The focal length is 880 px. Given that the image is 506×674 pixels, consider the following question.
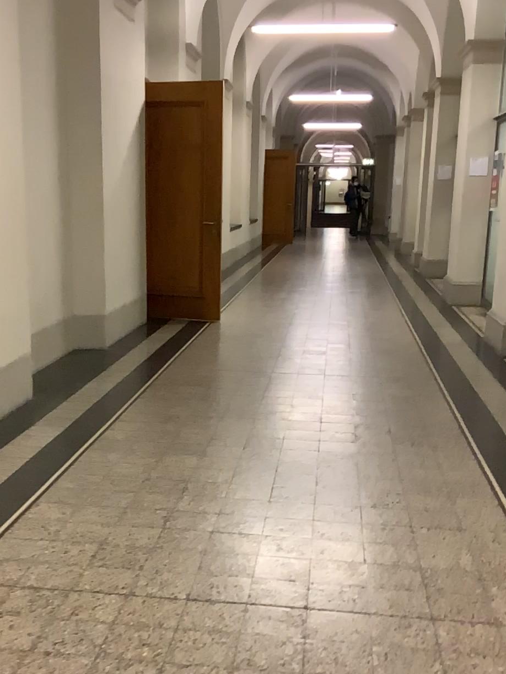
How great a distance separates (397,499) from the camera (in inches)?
153

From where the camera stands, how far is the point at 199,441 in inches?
182

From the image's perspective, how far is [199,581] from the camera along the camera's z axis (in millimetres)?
2994

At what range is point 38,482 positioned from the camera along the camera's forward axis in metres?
3.91

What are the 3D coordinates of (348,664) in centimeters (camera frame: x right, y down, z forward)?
(28, 95, 249)

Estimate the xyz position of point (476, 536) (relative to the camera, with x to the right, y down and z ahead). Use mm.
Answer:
(890, 797, 3486)

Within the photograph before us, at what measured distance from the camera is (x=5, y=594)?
2831mm

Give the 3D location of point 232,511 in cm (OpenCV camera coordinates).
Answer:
(-9, 74, 367)

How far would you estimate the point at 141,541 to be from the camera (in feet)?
10.9

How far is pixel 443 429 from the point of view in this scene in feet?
16.4

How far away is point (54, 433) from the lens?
15.2ft

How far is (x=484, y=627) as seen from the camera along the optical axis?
2740 millimetres
